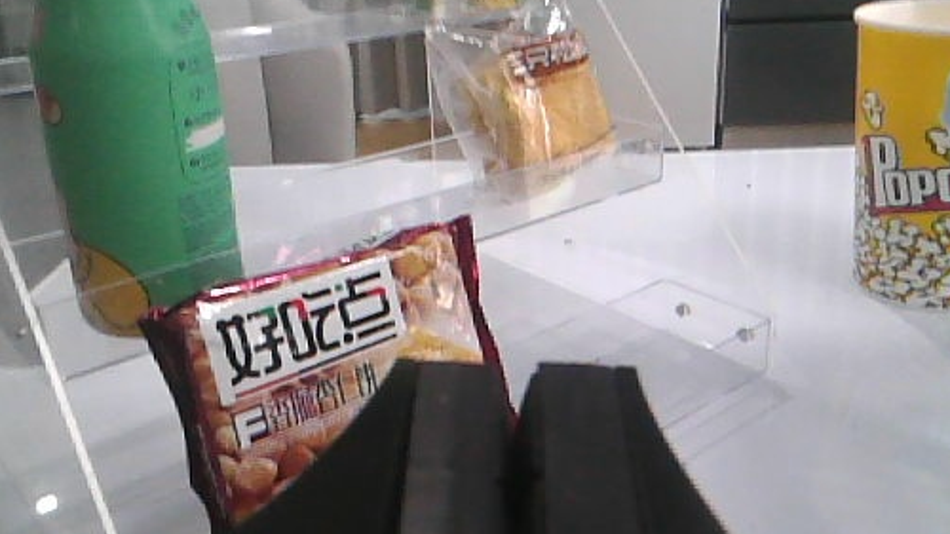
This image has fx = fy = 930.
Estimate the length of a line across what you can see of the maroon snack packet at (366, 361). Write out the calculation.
Physical span: about 13.4 cm
Edges: (181, 421), (485, 324)
Span in pixels = sqrt((485 - 181)^2 + (421 - 324)^2) = 319 px
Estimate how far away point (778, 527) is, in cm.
40.5
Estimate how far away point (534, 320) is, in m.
0.595
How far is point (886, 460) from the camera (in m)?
0.447
